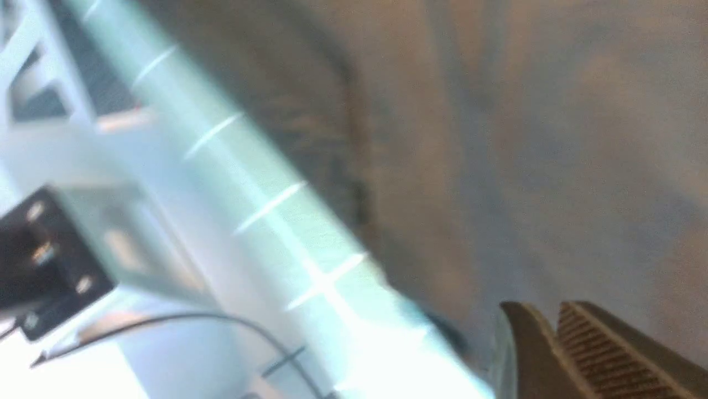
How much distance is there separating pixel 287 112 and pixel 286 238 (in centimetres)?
6.7

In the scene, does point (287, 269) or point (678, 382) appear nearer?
point (678, 382)

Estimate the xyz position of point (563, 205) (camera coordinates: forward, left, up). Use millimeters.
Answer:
(246, -98, 2)

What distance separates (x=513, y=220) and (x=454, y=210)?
0.095ft

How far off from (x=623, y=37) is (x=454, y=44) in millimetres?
79

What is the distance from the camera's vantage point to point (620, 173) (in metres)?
0.242

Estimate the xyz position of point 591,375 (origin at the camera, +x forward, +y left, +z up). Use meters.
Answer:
(0.091, -0.041, -0.030)

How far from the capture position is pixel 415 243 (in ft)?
0.843

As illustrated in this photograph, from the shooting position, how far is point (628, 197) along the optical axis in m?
0.241

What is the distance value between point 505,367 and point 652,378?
23mm

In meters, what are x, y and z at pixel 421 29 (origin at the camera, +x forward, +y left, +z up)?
(0.253, -0.029, 0.090)

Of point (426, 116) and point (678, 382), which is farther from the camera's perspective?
point (426, 116)

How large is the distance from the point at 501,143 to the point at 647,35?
8.3 centimetres

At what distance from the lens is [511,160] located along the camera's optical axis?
0.249m

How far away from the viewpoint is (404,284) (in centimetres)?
25.9

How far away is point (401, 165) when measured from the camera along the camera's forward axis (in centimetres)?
25.7

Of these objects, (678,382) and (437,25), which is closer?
(678,382)

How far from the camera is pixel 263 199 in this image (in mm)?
268

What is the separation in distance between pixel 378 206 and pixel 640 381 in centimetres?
18.5

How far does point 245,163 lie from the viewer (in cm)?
26.9

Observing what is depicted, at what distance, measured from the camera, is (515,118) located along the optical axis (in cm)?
24.8
